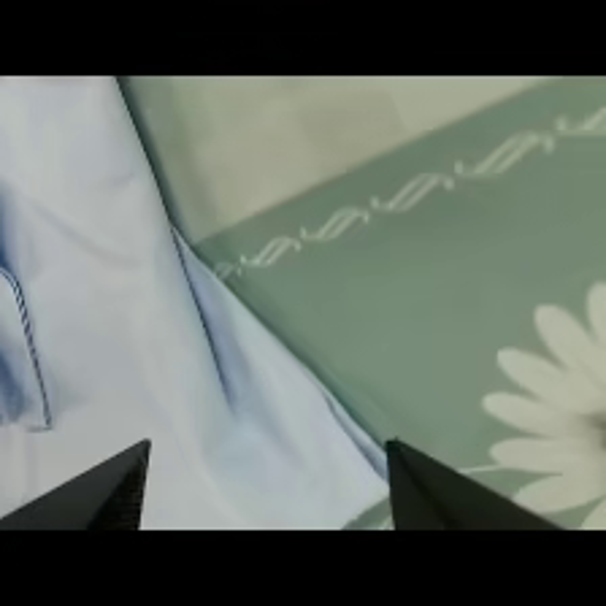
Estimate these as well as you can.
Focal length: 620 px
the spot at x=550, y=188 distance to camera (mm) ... 213
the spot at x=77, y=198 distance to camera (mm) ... 343
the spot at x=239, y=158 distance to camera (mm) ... 279
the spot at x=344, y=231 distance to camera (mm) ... 261
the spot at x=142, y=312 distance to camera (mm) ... 344
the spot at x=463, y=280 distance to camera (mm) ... 239
